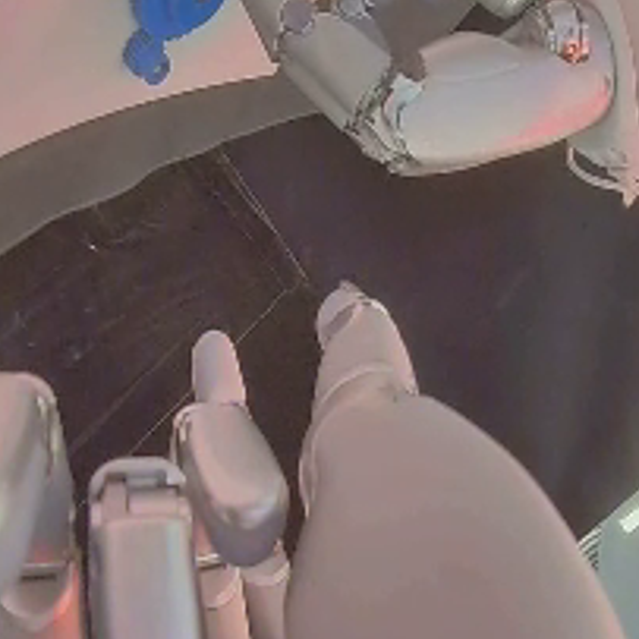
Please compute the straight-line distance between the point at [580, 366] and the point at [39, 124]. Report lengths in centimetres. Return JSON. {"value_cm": 97.8}
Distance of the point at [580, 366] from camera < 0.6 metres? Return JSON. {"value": false}
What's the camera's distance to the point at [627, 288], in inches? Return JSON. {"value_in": 29.7}
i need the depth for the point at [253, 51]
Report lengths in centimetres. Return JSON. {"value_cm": 30.6}
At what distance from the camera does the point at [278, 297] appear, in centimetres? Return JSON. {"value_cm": 90.0}
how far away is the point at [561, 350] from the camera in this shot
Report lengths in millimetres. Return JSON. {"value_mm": 836}
